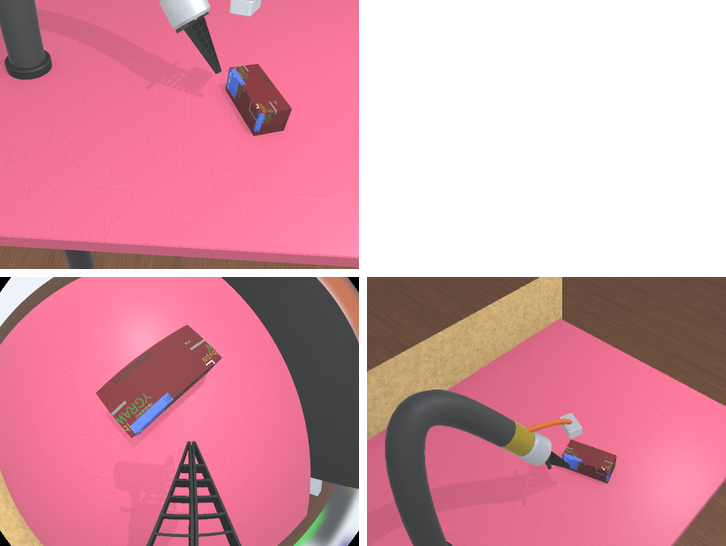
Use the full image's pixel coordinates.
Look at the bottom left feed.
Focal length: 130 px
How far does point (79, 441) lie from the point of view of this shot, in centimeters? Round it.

approximately 16 centimeters

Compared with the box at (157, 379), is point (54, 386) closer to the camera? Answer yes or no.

no

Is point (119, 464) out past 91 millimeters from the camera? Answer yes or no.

yes

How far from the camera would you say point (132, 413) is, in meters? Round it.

approximately 0.13 meters

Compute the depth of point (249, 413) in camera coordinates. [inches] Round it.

approximately 8 inches

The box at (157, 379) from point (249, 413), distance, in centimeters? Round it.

approximately 16 centimeters

